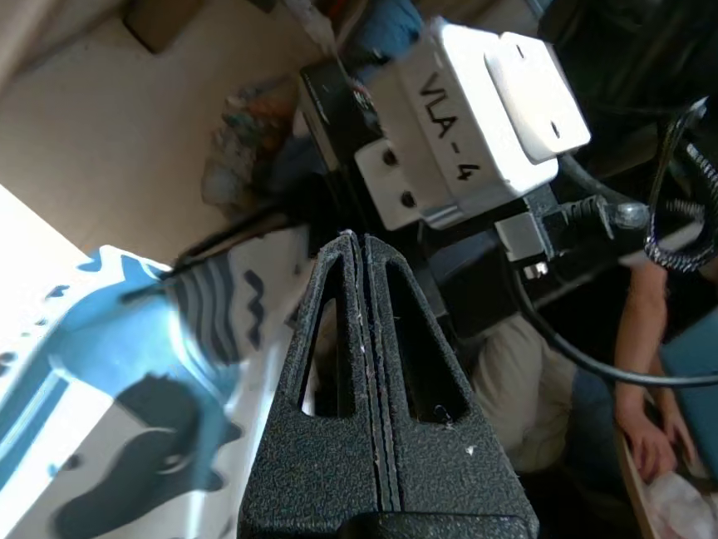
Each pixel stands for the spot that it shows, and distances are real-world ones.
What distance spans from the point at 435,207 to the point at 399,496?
3.27 inches

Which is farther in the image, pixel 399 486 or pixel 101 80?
pixel 101 80

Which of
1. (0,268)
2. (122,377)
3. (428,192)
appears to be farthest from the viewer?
(0,268)

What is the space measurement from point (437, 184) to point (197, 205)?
66.55 inches

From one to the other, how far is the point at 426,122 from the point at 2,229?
315 millimetres

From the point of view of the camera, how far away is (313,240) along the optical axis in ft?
0.682

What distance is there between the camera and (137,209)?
158.2cm

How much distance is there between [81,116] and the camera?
1596mm

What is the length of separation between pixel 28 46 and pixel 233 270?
0.694 ft

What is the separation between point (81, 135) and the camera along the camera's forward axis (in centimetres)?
157.6

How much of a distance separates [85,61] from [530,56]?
1965mm

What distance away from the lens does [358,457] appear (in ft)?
0.240

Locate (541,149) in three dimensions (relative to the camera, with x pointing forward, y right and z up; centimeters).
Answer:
(13.1, 4.2, 2.8)

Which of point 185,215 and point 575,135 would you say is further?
point 185,215

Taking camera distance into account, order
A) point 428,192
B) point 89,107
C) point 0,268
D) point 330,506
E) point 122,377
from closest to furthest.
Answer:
point 330,506 < point 428,192 < point 122,377 < point 0,268 < point 89,107

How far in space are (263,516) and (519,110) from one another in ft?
0.345

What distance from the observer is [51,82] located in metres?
1.596

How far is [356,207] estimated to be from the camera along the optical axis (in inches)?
8.05

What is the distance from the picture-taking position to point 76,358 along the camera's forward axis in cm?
18.0

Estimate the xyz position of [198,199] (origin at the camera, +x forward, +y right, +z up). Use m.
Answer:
(1.723, -0.524, 0.228)

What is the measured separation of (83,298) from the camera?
19.9 cm

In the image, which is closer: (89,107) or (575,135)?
(575,135)

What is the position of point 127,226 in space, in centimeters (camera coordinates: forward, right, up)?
(153.0, -67.7, 12.5)
